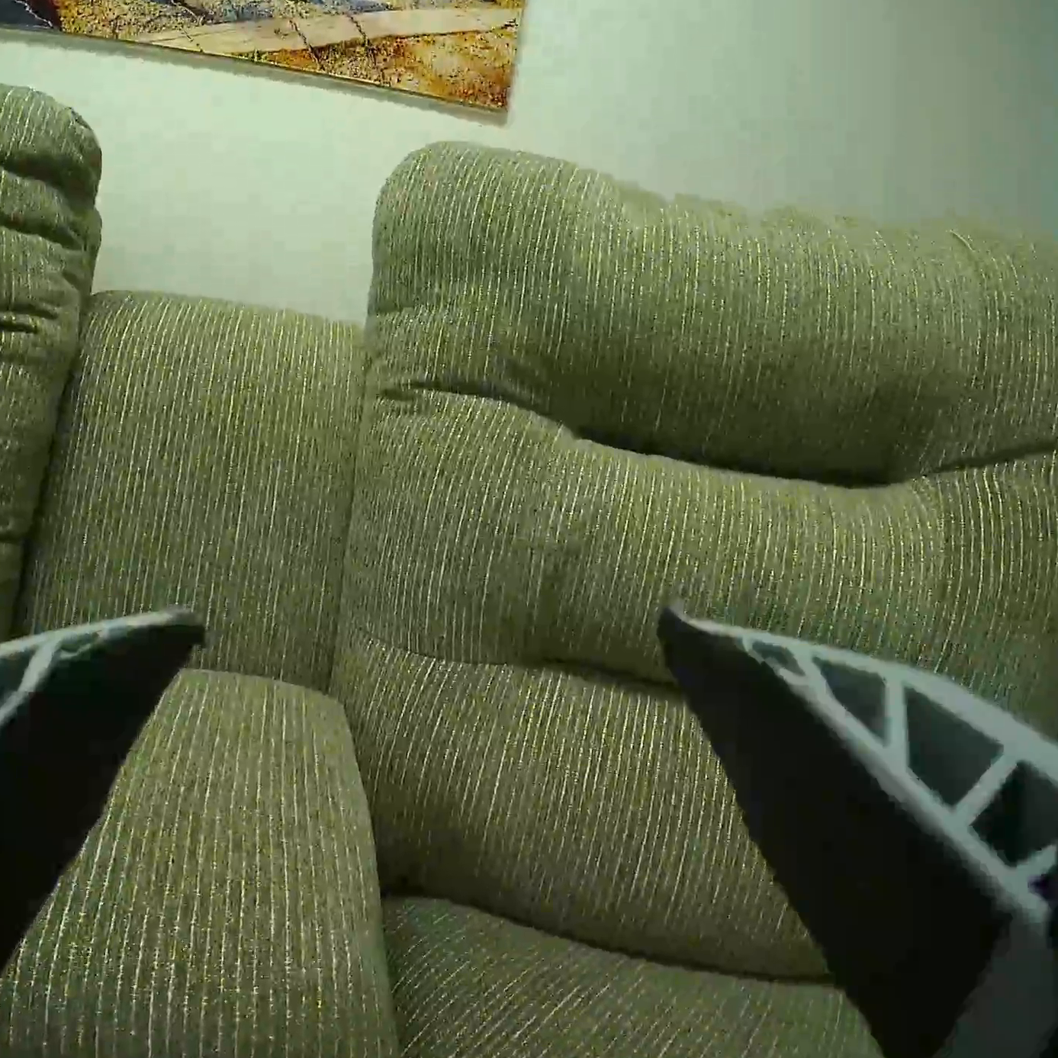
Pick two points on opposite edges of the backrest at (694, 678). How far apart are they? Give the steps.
Real size: about 63.1 cm
Opposite edges: (647, 955), (774, 214)
Size in the image = sqrt((774 - 647)^2 + (955 - 214)^2) = 752 px
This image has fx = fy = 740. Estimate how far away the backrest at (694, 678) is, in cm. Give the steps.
Distance = focal length * real size / size in the image = 740 * 63.1 / 752 = 62.1 cm
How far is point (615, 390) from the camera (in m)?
0.643
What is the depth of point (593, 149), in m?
1.054
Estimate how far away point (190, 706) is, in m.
0.529
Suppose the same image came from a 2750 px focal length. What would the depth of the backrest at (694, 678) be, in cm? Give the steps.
Distance = focal length * real size / size in the image = 2750 * 63.1 / 752 = 230.8 cm
